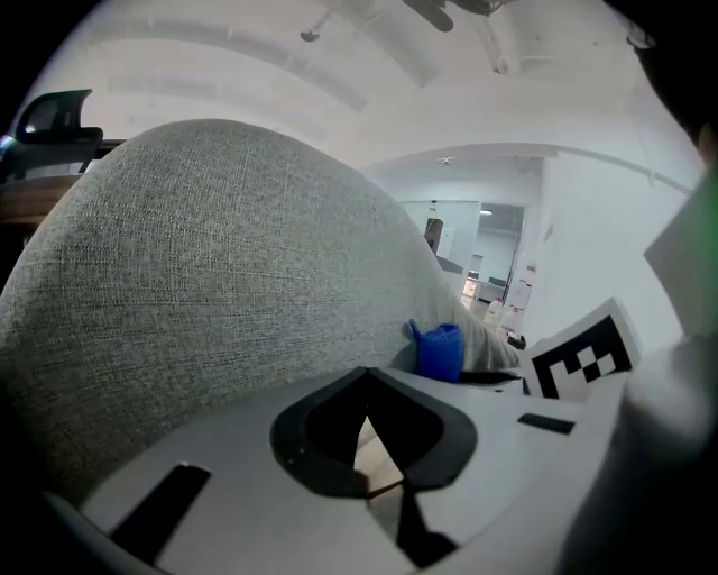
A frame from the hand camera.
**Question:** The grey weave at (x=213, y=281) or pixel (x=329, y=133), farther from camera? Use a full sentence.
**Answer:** In terms of distance to the camera, between the grey weave at (x=213, y=281) and pixel (x=329, y=133) the larger belongs to pixel (x=329, y=133).

